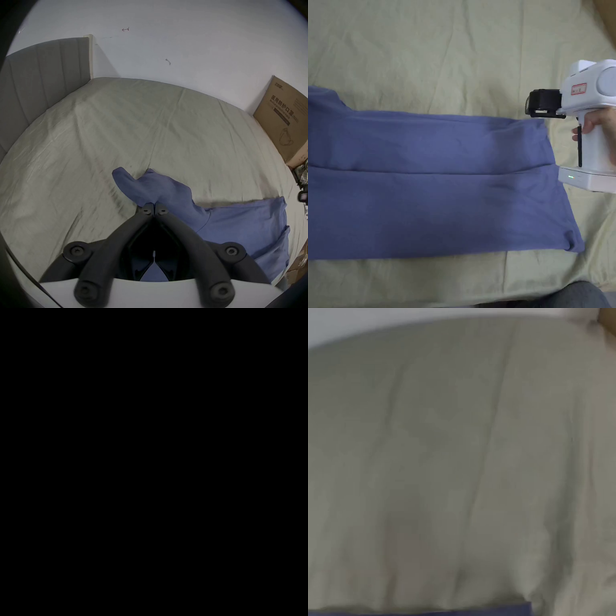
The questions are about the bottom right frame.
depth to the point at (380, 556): 0.216 m
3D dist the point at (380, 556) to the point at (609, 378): 0.464 m
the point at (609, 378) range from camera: 0.418 m
